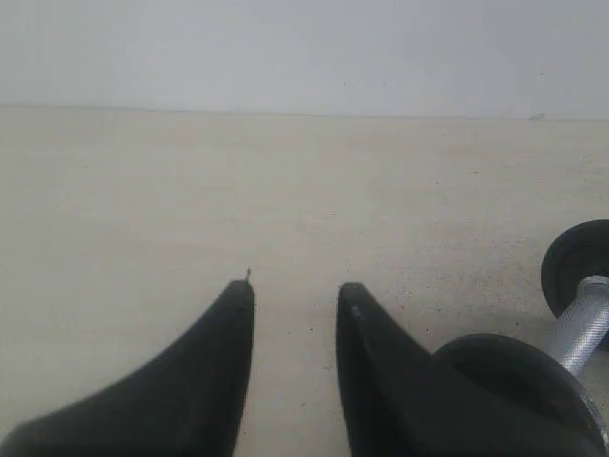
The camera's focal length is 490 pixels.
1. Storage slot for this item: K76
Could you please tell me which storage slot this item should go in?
Slot K76
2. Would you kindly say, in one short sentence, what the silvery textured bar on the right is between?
The silvery bar is between two round black ends.
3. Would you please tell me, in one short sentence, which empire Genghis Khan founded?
Genghis Khan founded the Mongol Empire.
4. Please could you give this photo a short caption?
Dumbbell at the edge of view
5. Estimate the distance between the camera and the surface at <128, 299>. Use millimeters. Just the number.
351
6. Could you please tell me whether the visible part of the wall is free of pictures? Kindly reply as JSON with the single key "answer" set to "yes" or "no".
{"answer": "yes"}
7. Can you tell how far the surface at <112, 357> is from the camera in millimeters? Just the number.
314
8. What's the depth of the dumbbell bar seen at <586, 331> in this frame in millimeters? Just the number.
296
9. I need the actual distance from the surface at <128, 299> to the dumbbell bar seen at <586, 331>, not the on-screen one. Use millimeters. Just the number.
295
